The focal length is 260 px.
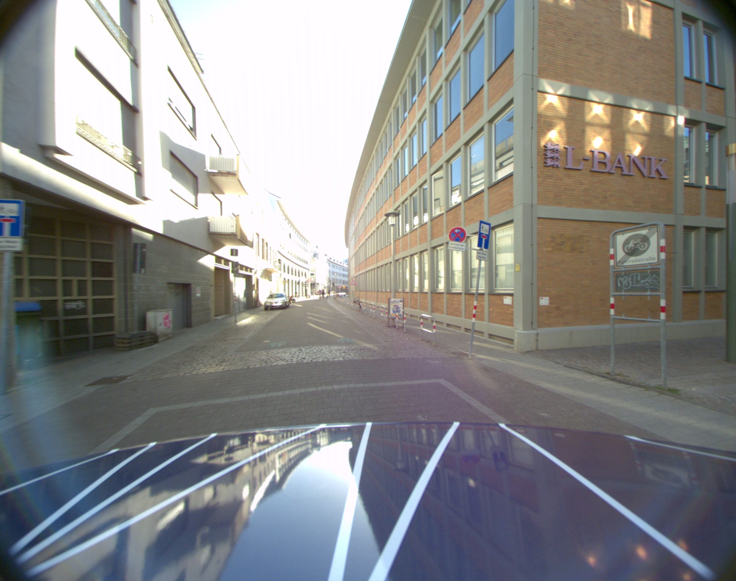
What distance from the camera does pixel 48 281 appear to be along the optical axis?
20.8ft

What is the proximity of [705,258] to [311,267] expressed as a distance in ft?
242

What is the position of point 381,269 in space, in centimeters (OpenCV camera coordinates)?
(93, -188, 2014)

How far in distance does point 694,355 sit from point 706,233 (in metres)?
4.35

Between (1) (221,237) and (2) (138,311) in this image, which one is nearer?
(2) (138,311)

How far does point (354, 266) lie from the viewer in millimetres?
38813

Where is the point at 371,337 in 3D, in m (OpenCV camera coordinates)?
(0.09, 1.57, 9.30)

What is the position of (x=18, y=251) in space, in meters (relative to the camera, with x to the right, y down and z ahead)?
(-5.79, -0.69, 4.26)

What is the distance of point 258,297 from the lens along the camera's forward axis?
25468mm

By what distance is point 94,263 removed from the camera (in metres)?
6.96

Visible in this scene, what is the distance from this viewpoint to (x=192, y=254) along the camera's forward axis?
11433mm

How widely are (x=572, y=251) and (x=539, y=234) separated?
1.16m

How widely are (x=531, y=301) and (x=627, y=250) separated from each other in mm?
2363

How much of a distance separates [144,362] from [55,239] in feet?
12.1

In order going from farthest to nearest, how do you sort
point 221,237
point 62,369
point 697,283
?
1. point 221,237
2. point 697,283
3. point 62,369

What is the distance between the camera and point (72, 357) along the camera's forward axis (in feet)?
21.8

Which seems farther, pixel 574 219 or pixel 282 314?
pixel 282 314

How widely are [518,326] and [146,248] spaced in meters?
11.2

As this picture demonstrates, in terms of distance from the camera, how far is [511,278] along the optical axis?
7.17 metres

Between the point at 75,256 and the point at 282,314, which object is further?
the point at 282,314

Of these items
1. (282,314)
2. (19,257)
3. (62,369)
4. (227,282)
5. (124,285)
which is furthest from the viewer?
(282,314)

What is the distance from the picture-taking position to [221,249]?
1475 centimetres

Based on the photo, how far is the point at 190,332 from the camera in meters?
10.6
